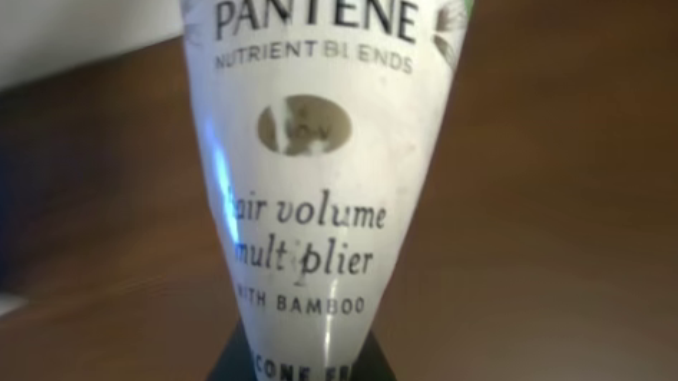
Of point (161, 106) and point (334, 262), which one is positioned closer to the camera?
point (334, 262)

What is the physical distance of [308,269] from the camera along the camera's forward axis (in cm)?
6.1

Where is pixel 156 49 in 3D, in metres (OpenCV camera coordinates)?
(-0.120, -0.093, 0.292)

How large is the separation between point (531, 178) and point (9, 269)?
32.1cm

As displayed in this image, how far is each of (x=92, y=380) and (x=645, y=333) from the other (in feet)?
1.029

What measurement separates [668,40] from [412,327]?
23.8 cm

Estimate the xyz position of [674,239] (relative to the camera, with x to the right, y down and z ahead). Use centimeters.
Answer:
(19.1, 2.8, 28.3)

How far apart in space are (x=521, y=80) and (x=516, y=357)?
163 millimetres

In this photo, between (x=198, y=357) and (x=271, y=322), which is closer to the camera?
(x=271, y=322)

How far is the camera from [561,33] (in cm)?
29.9

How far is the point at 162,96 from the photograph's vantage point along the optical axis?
287mm

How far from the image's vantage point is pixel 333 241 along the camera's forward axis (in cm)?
6.2

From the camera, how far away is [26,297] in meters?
0.269

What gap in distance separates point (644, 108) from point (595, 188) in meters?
0.060

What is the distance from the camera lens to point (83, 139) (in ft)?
0.927

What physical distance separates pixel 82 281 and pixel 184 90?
0.132m

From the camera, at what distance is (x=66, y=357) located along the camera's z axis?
26.5 cm

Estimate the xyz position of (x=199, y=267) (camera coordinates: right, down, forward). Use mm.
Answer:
(-83, 46, 274)

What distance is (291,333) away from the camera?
0.204ft

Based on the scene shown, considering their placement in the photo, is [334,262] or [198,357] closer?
[334,262]

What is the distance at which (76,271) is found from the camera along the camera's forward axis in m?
0.271
